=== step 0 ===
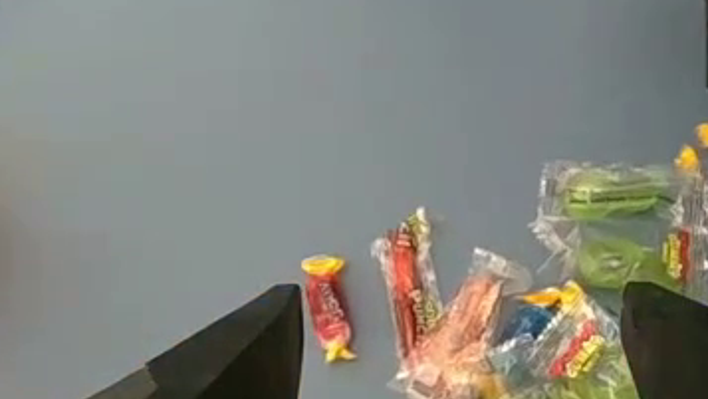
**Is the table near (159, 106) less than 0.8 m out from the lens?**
yes

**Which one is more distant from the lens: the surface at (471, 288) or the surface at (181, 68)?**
the surface at (181, 68)

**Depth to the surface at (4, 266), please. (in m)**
0.377 m

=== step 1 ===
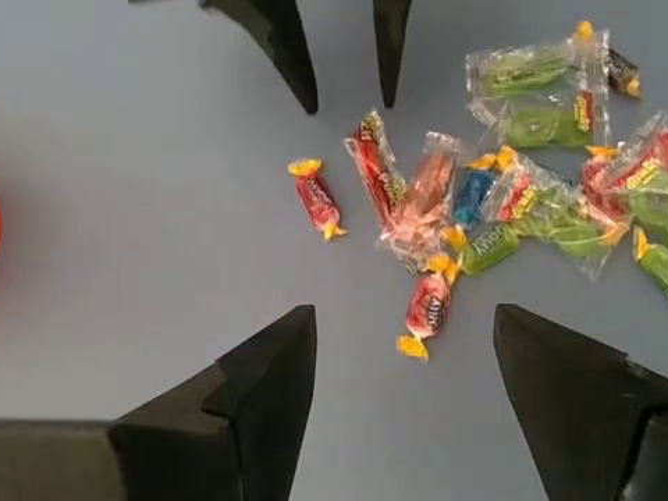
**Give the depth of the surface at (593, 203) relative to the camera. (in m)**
0.222 m

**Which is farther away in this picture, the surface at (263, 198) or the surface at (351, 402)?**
the surface at (263, 198)

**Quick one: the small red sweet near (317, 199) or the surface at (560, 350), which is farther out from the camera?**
the small red sweet near (317, 199)

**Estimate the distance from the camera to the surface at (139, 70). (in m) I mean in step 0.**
0.437 m

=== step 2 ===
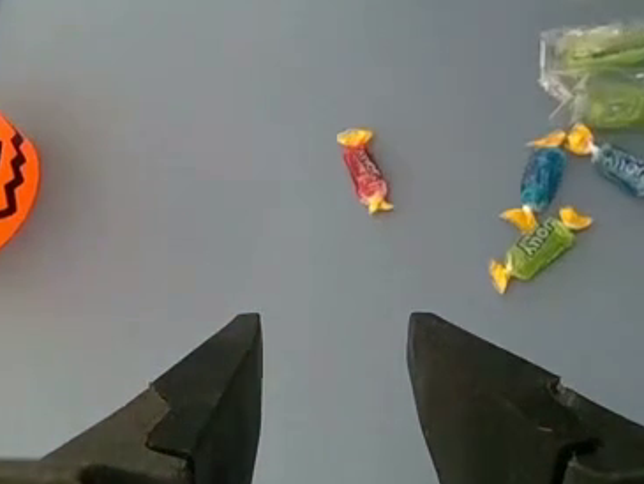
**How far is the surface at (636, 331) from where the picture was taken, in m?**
0.262 m

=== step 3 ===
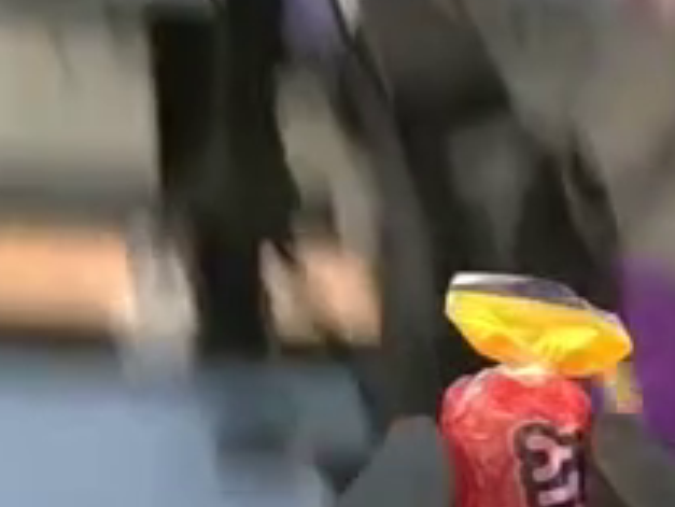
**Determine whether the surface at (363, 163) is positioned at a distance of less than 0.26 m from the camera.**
no

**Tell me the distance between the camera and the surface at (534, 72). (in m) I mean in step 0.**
0.343 m

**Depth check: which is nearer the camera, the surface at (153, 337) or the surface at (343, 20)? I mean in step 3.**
the surface at (343, 20)

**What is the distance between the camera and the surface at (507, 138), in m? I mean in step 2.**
0.310 m

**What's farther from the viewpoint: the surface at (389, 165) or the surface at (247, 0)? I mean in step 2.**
the surface at (247, 0)

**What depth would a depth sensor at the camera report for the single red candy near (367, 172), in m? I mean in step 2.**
0.317 m

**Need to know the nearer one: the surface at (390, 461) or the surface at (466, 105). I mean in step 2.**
the surface at (390, 461)

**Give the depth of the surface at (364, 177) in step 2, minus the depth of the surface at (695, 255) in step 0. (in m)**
0.057 m

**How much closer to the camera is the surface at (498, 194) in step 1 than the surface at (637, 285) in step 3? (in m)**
0.530 m

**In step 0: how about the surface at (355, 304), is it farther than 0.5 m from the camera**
no

